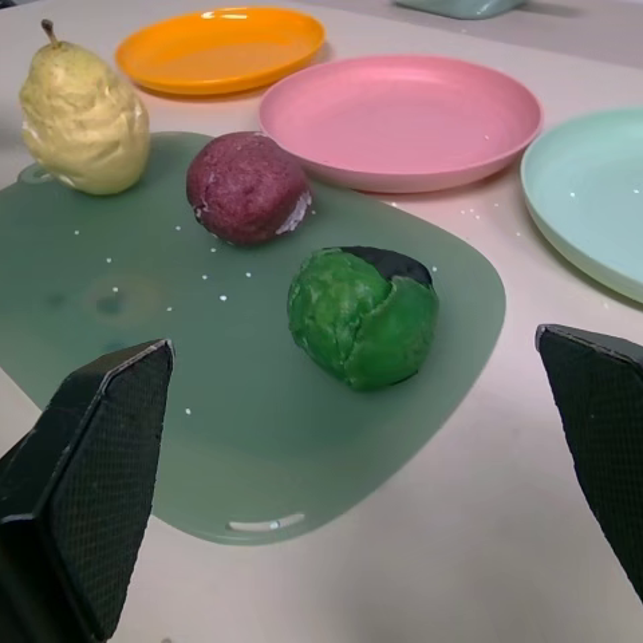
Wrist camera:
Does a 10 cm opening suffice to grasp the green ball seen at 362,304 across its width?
yes
